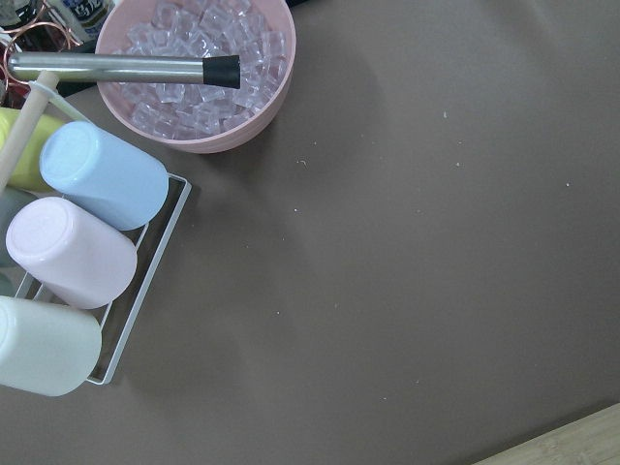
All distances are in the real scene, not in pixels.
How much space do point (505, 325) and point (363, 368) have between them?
0.478ft

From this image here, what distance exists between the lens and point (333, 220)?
485 millimetres

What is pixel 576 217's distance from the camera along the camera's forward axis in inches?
18.26

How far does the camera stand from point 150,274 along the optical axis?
484mm

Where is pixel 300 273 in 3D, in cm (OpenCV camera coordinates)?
(-1.0, 4.1, 47.4)

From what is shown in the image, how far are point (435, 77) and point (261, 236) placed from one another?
268 millimetres

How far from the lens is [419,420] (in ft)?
1.414

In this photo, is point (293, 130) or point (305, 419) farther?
point (293, 130)

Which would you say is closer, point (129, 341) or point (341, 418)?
point (341, 418)

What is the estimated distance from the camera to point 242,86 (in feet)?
1.573

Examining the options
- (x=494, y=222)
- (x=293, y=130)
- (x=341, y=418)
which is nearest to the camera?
(x=341, y=418)

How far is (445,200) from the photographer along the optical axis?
480 mm

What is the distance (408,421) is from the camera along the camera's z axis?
0.432m

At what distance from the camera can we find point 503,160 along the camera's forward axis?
0.485 meters

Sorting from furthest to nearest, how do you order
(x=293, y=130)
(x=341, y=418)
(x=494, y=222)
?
(x=293, y=130) > (x=494, y=222) > (x=341, y=418)

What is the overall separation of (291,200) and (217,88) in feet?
0.460

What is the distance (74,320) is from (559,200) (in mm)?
477

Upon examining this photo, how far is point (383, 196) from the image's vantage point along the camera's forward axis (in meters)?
0.486

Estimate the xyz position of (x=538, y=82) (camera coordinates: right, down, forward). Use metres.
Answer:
(0.254, -0.170, 0.502)

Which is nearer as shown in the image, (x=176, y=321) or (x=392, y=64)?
(x=176, y=321)

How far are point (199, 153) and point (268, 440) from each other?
29.7 centimetres

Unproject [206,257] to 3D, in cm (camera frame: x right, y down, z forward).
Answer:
(-11.2, 2.4, 48.7)

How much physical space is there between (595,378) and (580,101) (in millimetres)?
292
